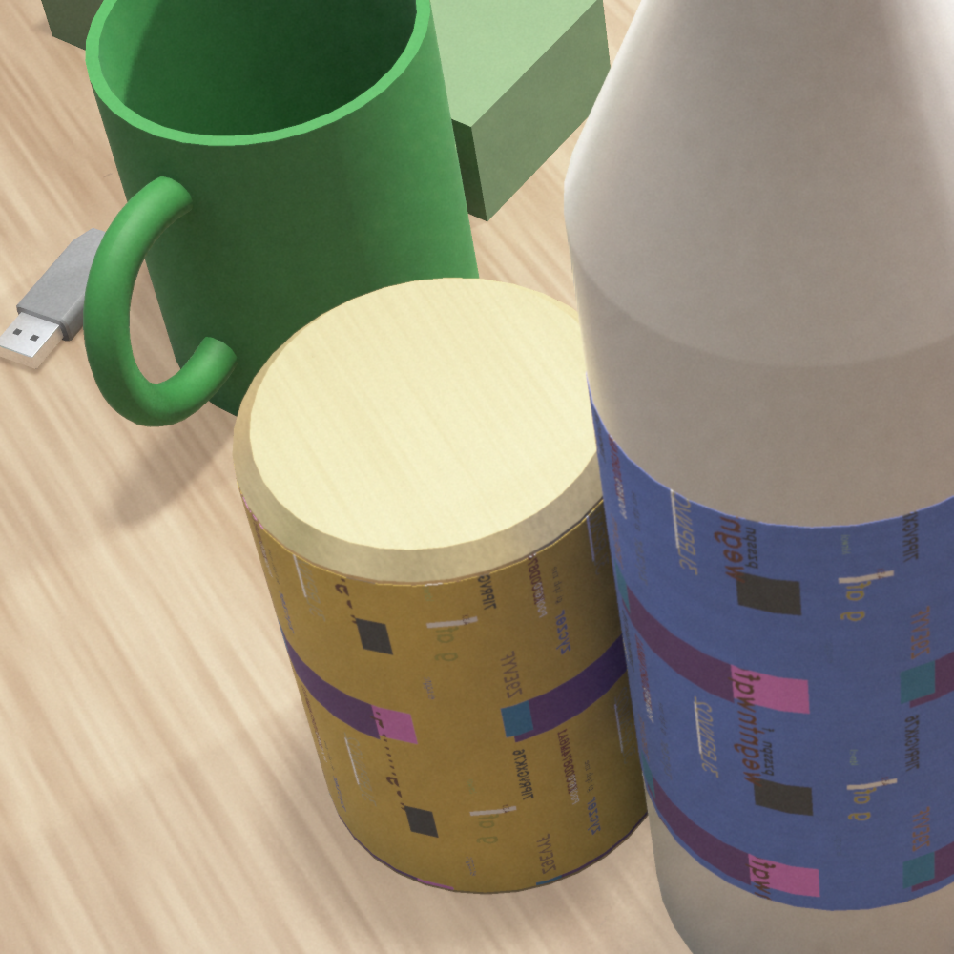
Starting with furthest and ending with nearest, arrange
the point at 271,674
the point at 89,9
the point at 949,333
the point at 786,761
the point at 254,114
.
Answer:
the point at 89,9 → the point at 254,114 → the point at 271,674 → the point at 786,761 → the point at 949,333

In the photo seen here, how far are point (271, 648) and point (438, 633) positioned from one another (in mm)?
125

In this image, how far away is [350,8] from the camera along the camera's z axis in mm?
634

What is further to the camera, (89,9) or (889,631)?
(89,9)

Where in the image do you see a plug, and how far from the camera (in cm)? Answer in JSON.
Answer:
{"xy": [51, 304], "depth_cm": 66.7}

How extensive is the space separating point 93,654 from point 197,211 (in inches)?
4.01

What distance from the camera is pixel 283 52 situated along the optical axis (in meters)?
0.649

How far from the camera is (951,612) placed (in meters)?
0.431

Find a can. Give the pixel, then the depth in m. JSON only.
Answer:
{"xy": [447, 580], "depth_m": 0.468}

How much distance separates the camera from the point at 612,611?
49.9 centimetres

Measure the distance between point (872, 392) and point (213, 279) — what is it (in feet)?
0.826

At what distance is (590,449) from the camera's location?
1.568ft

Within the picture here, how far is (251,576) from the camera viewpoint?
613 mm

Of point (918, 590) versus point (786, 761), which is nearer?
point (918, 590)

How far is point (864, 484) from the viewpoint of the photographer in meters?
0.401

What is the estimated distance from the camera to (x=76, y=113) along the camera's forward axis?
0.726m

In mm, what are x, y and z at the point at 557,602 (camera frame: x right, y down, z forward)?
(14, 22, 483)

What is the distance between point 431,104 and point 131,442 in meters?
0.113

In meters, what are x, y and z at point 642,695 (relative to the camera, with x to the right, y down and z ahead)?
(0.029, 0.039, 0.480)
